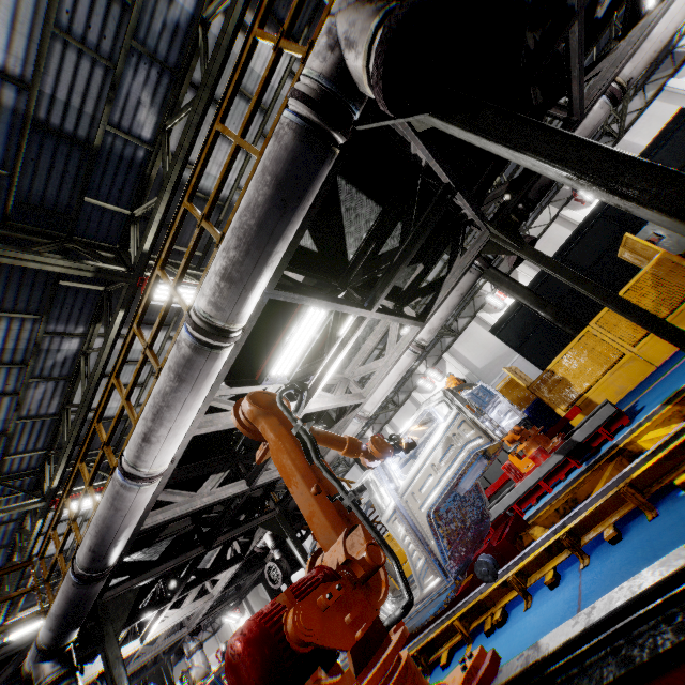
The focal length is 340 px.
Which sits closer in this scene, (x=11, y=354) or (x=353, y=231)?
(x=353, y=231)

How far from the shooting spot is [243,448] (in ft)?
8.08

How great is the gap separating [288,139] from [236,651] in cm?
291

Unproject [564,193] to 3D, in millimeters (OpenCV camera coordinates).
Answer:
(14458, -9720, 22297)

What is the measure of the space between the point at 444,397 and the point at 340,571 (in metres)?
2.07

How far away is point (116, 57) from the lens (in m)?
5.80

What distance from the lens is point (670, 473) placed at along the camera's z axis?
265 centimetres

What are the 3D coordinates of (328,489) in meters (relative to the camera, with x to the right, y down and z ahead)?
(-0.09, 0.90, 2.10)

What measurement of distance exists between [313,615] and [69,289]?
29.3ft

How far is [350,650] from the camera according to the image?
55.8 inches

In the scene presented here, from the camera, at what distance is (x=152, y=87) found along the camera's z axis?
6344 mm

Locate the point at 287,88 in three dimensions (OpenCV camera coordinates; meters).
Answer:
(-1.26, -5.83, 7.86)

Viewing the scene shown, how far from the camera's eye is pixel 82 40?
5445 mm

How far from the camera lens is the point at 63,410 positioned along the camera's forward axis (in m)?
9.31

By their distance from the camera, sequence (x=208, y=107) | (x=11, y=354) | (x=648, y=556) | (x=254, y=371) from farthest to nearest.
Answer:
(x=11, y=354)
(x=208, y=107)
(x=254, y=371)
(x=648, y=556)

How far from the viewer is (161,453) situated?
12.0 feet

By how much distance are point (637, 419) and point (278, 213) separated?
19.3ft

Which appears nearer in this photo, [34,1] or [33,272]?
[34,1]

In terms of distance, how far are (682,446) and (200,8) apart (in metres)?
9.14

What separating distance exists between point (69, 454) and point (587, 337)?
1341 centimetres

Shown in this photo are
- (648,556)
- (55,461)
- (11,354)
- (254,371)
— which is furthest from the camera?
(55,461)

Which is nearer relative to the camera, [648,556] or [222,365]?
[648,556]

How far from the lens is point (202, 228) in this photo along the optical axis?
416cm
